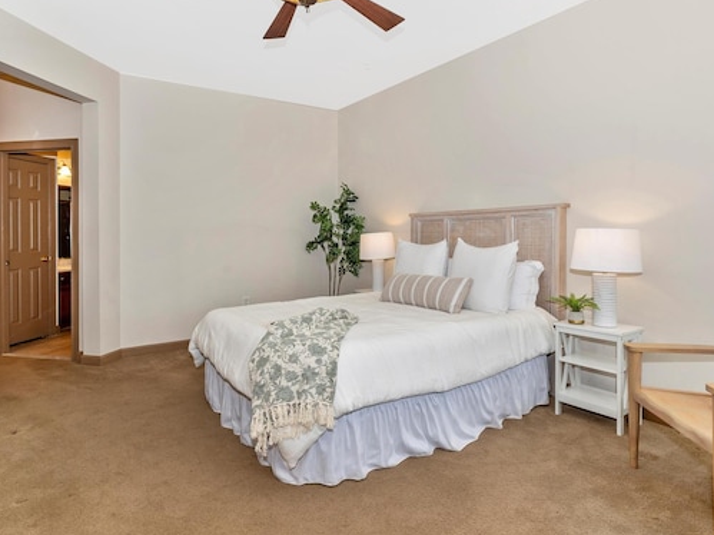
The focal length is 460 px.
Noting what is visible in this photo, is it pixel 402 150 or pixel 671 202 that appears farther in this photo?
pixel 402 150

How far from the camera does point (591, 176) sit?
353cm

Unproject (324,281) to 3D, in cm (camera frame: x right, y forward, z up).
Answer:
(-45, 616, -18)

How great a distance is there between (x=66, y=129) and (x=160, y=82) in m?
1.07

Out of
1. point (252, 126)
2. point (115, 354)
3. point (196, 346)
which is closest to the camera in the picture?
point (196, 346)

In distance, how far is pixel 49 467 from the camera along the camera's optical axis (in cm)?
249

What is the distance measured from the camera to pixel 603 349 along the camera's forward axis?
3522 millimetres

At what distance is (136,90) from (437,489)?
464cm

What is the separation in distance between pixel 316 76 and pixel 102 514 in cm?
439

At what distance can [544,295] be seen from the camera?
3814 mm

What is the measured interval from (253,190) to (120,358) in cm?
236

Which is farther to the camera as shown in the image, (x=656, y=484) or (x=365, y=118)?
(x=365, y=118)

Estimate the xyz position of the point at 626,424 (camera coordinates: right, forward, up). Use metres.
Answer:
(1.83, 3.25, -1.07)

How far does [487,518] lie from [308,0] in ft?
8.52

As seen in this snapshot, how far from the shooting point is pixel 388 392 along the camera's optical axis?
249 centimetres

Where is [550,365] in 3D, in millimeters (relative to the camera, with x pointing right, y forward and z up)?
(1510, 3699, -765)

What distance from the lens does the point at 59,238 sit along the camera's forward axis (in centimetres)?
601

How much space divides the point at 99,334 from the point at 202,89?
2.85 metres

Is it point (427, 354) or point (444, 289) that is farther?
point (444, 289)

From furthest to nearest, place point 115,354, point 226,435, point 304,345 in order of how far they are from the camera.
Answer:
1. point 115,354
2. point 226,435
3. point 304,345

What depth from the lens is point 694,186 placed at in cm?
301

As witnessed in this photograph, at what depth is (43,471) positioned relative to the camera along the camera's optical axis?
2446 mm

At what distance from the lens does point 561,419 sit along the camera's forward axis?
3.30m
